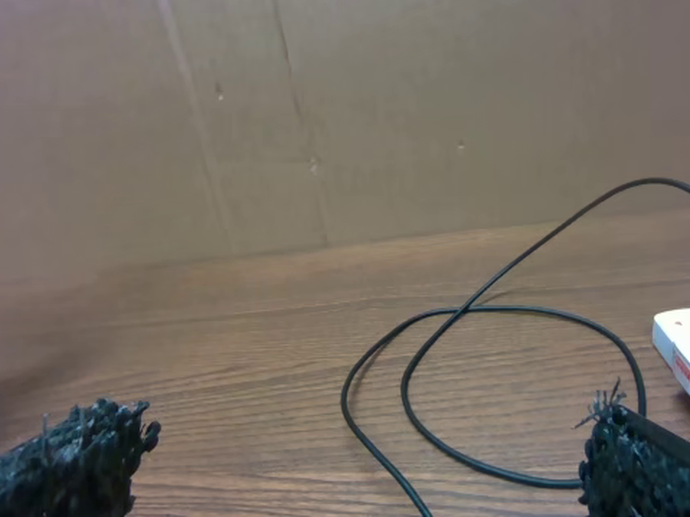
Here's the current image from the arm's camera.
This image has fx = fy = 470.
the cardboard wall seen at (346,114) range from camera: 23.0 in.
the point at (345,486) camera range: 12.1 in.
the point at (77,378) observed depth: 19.7 in.
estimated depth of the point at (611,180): 21.8 in.
